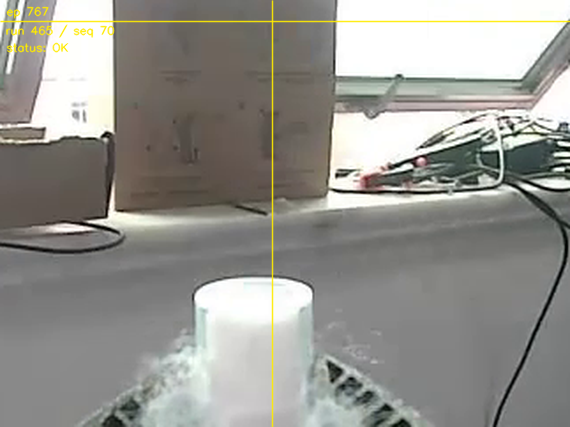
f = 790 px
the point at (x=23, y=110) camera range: 103cm
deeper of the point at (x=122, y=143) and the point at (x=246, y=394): the point at (x=122, y=143)
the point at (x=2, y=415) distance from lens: 48cm
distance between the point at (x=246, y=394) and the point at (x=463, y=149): 70cm
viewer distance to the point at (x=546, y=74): 160cm
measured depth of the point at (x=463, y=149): 79cm
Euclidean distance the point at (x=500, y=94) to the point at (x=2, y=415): 128cm
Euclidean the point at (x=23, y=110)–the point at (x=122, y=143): 52cm
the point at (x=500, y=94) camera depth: 157cm
